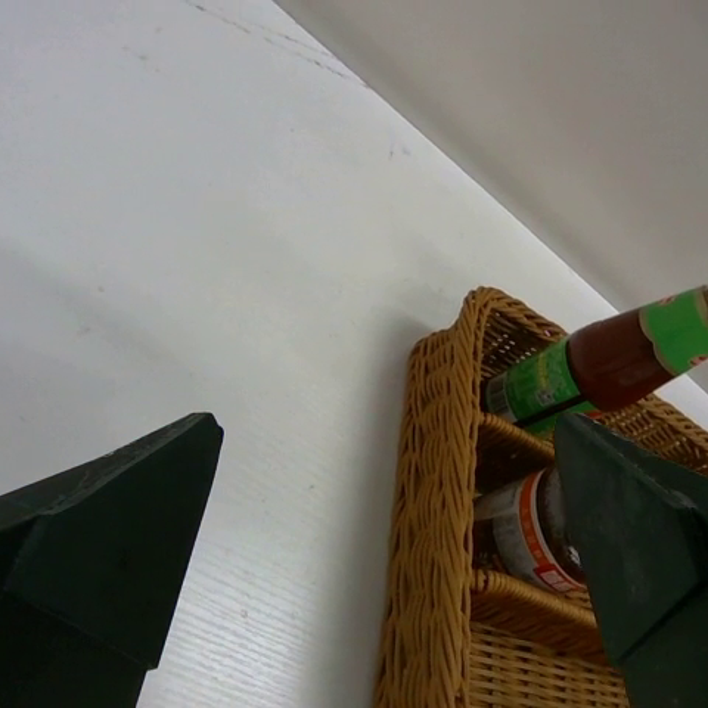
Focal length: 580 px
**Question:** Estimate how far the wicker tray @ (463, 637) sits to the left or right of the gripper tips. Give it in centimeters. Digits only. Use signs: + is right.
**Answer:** +3.0

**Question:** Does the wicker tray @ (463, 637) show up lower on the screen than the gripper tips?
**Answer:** yes

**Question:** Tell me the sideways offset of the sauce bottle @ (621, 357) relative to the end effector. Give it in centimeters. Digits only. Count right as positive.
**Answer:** +12.2

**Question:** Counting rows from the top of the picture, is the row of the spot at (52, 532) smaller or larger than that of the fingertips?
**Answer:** larger

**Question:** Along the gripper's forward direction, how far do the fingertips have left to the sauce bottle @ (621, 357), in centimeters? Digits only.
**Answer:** 11.5

